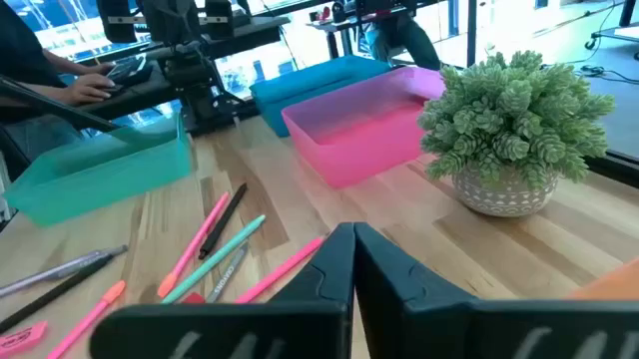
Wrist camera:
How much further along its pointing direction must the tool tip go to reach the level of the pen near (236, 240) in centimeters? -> 21.8 cm.
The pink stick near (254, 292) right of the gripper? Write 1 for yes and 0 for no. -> 0
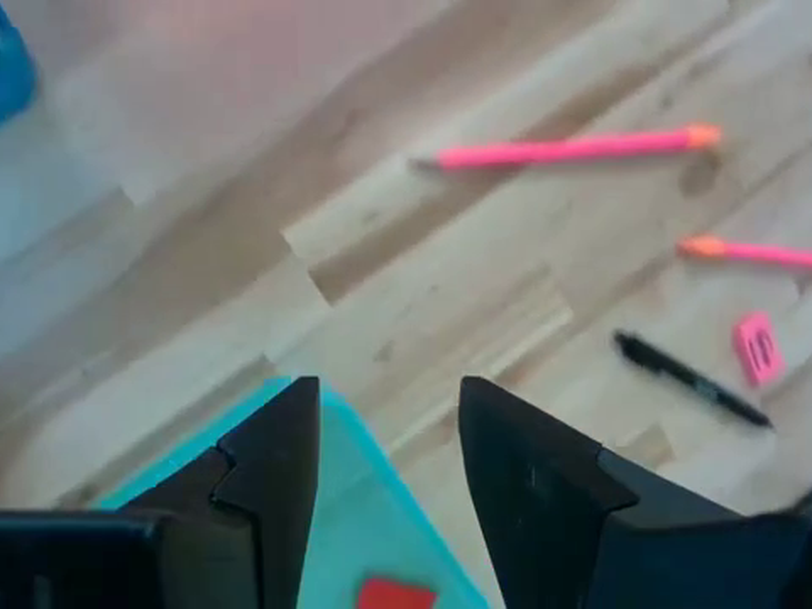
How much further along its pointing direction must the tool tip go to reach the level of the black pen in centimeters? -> 20.1 cm.
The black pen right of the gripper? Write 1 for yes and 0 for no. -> 1
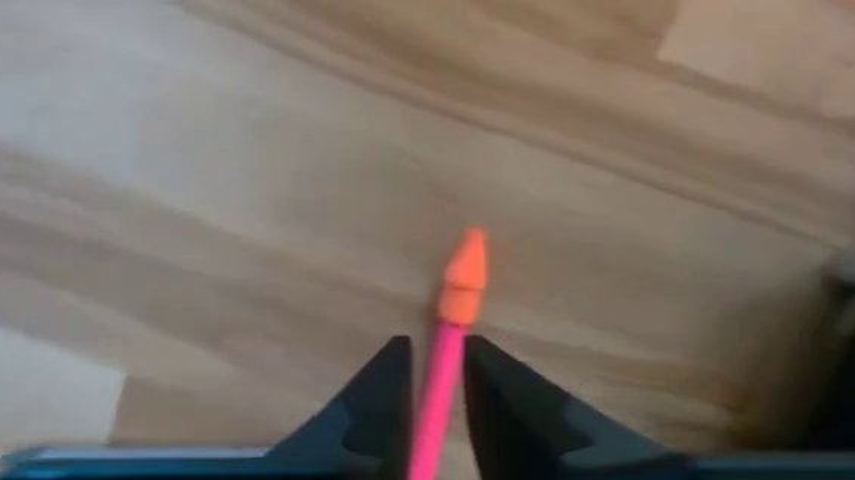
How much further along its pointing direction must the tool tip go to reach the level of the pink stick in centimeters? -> 2.9 cm.
